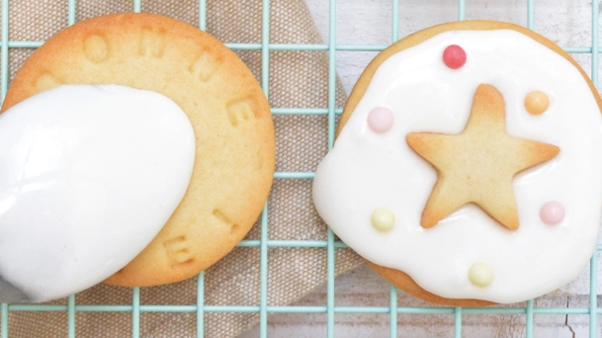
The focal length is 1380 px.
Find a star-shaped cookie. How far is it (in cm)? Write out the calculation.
Pixel: (477, 163)
Edges: (424, 227), (505, 120)
Apparent size = √((505 − 424)² + (227 − 120)²) = 134 px
Actual size ≈ 2.7 cm
Distance = focal length × actual size ÷ apparent size = 1380 × 2.7 ÷ 134 = 27.8 cm
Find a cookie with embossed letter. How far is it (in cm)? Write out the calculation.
Pixel: (208, 111)
Edges: (107, 16), (243, 236)
Apparent size = √((243 − 107)² + (236 − 16)²) = 259 px
Actual size ≈ 5.3 cm
Distance = focal length × actual size ÷ apparent size = 1380 × 5.3 ÷ 259 = 28.2 cm
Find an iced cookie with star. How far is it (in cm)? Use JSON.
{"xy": [470, 166], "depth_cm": 27.7}
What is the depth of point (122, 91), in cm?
27.9
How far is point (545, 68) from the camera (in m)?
0.281
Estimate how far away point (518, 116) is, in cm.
28.0
